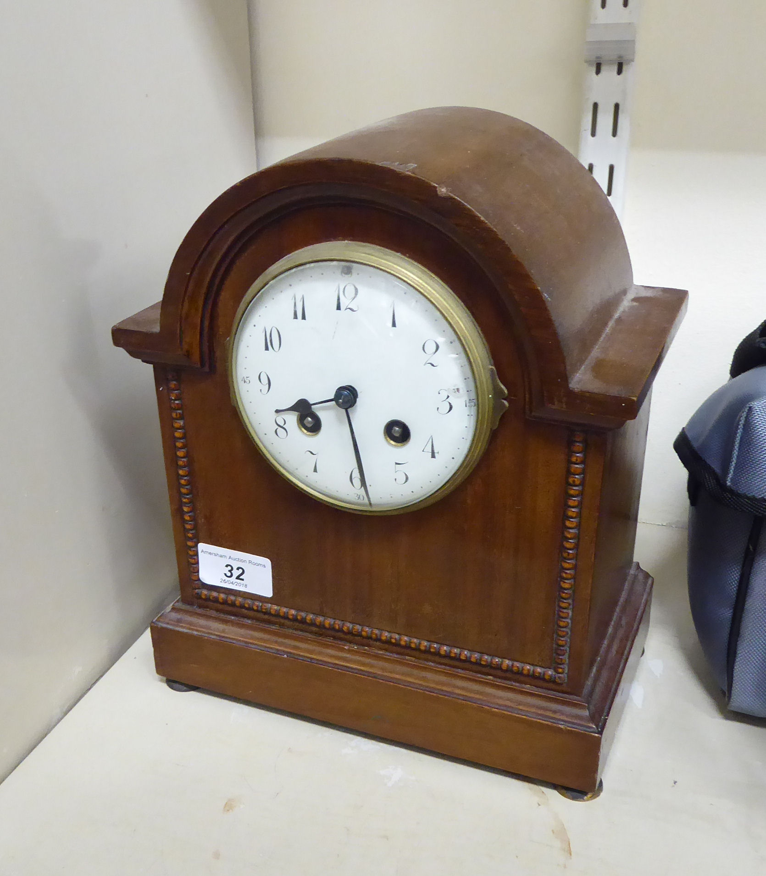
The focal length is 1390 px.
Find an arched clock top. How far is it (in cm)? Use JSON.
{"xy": [485, 221], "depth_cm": 53.4}
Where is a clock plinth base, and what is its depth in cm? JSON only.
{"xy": [414, 690], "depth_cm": 62.8}
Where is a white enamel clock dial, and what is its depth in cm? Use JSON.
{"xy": [361, 378], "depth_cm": 58.1}
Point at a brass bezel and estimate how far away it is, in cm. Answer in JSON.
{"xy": [442, 305], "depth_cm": 55.6}
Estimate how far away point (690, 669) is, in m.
0.70
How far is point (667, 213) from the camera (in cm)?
75.2
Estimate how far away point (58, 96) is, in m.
0.63
